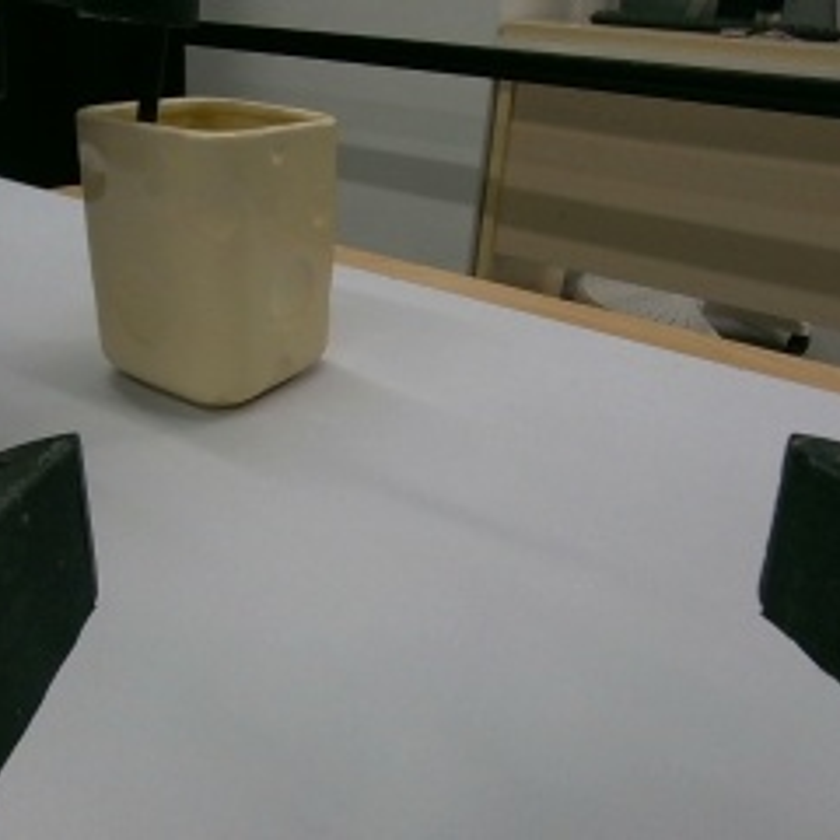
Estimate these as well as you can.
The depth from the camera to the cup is 26 centimeters.
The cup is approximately 9 centimeters in width.
